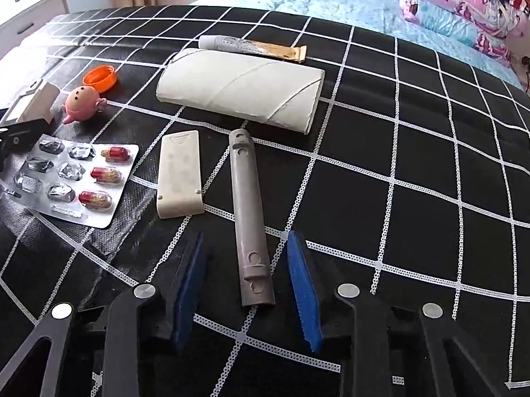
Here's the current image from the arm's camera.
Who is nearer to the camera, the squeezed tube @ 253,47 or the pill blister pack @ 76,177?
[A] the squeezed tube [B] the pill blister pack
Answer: [B] the pill blister pack
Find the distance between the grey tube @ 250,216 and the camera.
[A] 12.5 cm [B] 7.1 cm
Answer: [A] 12.5 cm
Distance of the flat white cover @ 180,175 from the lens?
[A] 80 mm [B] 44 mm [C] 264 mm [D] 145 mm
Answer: [D] 145 mm
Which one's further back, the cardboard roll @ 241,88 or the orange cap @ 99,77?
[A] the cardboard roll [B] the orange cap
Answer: [B] the orange cap
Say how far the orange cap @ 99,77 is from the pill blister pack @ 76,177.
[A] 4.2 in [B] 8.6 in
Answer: [A] 4.2 in
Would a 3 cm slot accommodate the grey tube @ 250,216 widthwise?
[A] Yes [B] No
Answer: [A] Yes
